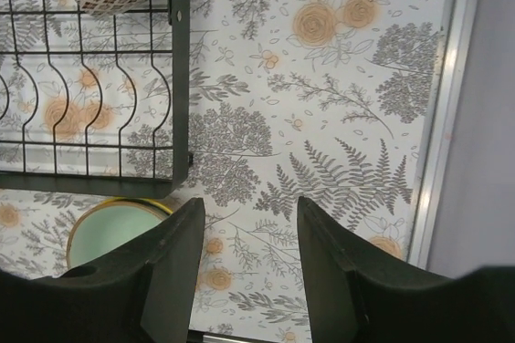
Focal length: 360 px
**I'm aiming for the pale green bowl at pixel column 116, row 223: left or right from here?**
left

**What distance along the pointing axis separates the jaws from the pale green bowl at pixel column 116, row 223?**
roughly 0.09 meters

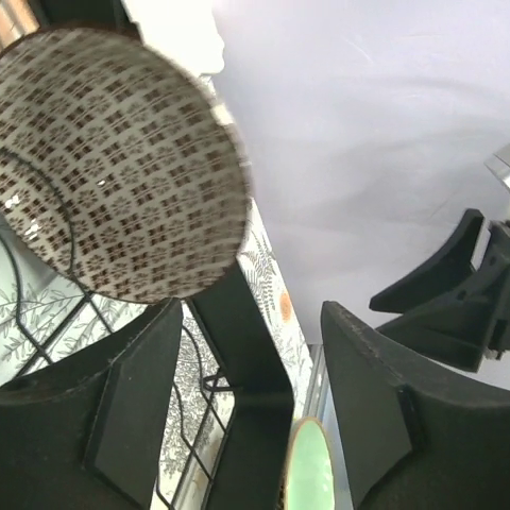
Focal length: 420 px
**I'm aiming for the brown lattice bowl at pixel column 109, row 162: left or right from here?**
left

**What distance along the pointing axis separates the jaws from the brown lattice bowl at pixel column 109, row 162?**
roughly 0.08 meters

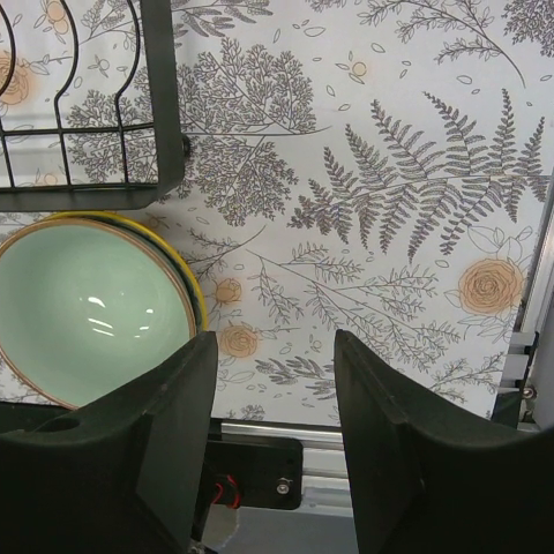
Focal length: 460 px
**I'm aiming for the pale green bowl at pixel column 87, row 311: left or right from here?**
left

**What distance along the pointing axis separates the jaws from the pale green bowl at pixel column 87, row 311?**
roughly 0.08 meters

